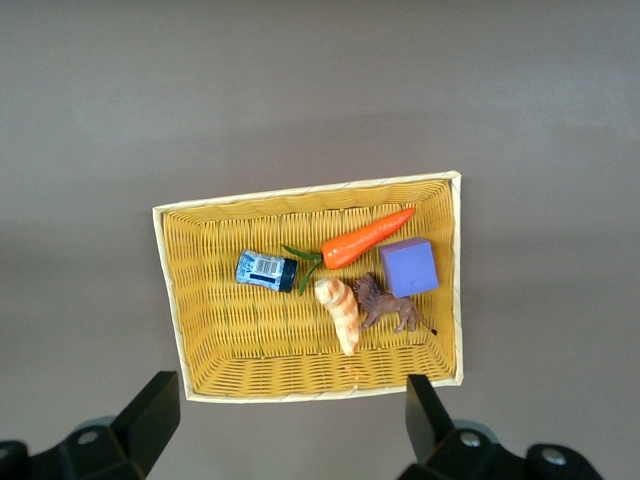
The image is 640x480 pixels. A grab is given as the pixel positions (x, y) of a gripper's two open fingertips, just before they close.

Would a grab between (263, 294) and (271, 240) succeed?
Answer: Yes

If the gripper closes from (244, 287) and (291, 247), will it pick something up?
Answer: No

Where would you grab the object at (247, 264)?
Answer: [[264, 297], [272, 236]]

